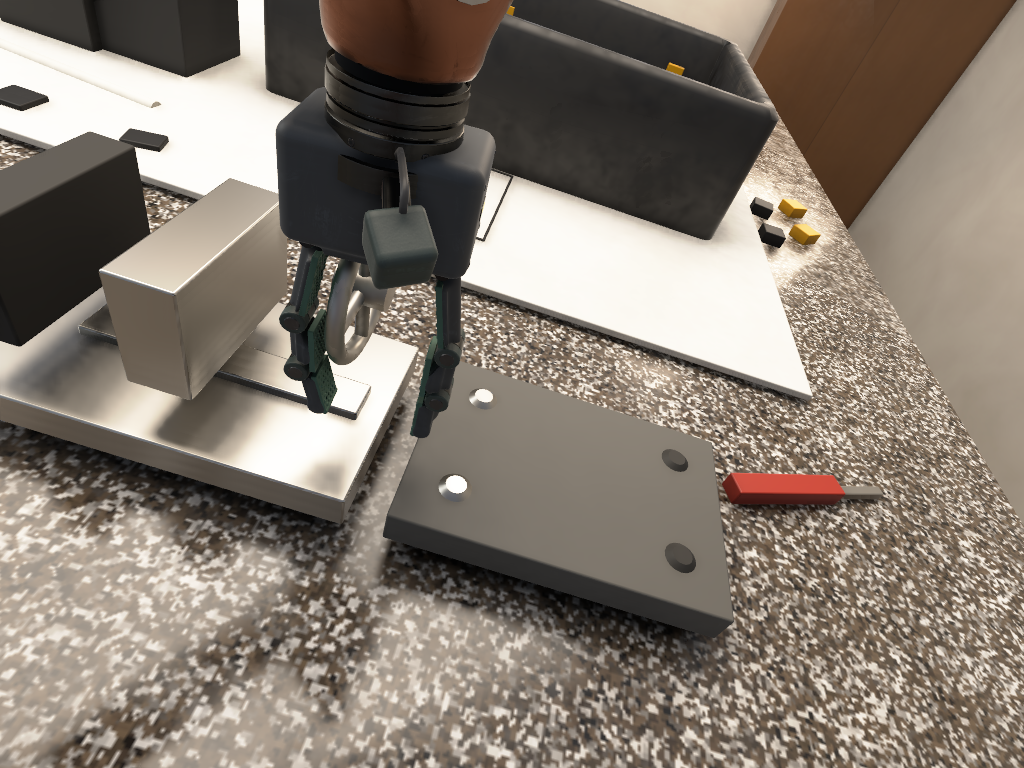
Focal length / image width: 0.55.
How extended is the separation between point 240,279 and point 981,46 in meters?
3.096

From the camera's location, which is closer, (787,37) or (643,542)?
(643,542)

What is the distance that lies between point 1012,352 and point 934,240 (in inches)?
26.90

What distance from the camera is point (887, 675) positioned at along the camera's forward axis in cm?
47.1

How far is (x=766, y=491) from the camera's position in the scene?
0.559 m

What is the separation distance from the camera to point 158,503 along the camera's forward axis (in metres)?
0.413

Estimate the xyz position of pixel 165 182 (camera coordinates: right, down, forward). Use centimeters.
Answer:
(-40.6, -23.6, 67.1)

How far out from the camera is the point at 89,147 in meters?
0.407

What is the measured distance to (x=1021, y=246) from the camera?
71.80 inches

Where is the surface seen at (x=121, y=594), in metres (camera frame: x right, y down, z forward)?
(-0.248, 0.134, 0.365)

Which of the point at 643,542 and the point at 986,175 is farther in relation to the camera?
the point at 986,175

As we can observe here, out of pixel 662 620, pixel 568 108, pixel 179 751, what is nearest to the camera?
pixel 179 751

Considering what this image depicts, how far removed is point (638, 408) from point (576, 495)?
0.670 ft

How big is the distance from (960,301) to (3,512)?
8.280 feet

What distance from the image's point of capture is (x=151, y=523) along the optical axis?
1.317 feet

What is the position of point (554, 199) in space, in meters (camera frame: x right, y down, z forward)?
(0.068, -0.295, 0.917)

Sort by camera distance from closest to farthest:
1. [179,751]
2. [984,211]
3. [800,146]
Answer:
[179,751]
[984,211]
[800,146]

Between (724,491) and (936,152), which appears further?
(936,152)

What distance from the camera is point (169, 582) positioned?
0.377 metres

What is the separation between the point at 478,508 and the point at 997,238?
2.313m

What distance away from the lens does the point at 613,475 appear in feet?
1.575

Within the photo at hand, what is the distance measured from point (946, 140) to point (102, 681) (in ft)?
10.080

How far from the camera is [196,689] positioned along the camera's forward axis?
34.0 cm
